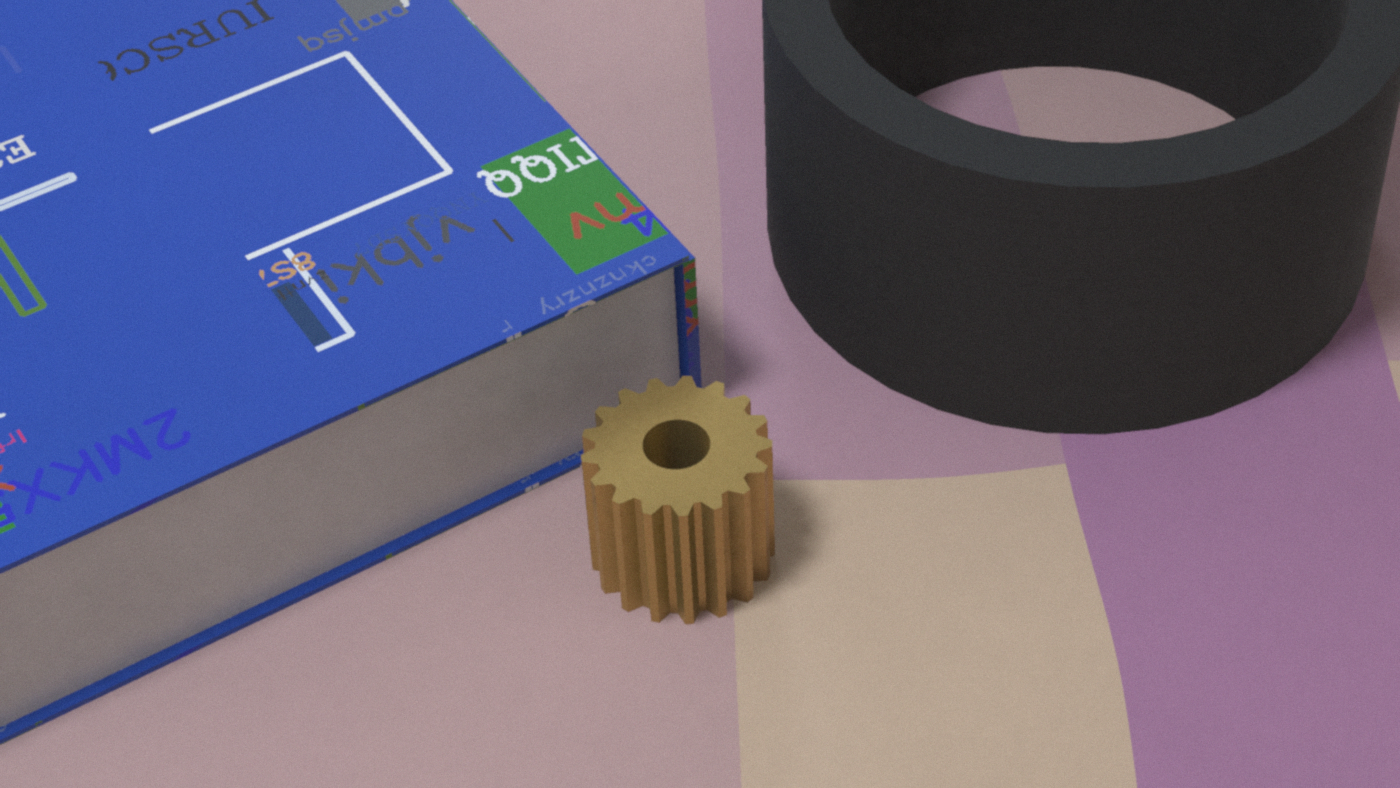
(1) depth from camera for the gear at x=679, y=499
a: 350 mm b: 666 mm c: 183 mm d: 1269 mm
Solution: a
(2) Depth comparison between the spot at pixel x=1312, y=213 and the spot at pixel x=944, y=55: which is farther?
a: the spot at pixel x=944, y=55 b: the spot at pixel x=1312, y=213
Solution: a
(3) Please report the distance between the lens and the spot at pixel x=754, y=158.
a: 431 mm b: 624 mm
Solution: a
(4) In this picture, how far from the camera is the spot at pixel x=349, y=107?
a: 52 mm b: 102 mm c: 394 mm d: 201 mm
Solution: c
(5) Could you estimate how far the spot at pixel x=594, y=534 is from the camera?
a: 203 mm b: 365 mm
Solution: b
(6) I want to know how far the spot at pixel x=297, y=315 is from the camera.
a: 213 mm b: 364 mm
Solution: b
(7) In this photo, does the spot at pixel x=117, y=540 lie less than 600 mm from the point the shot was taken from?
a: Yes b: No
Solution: a
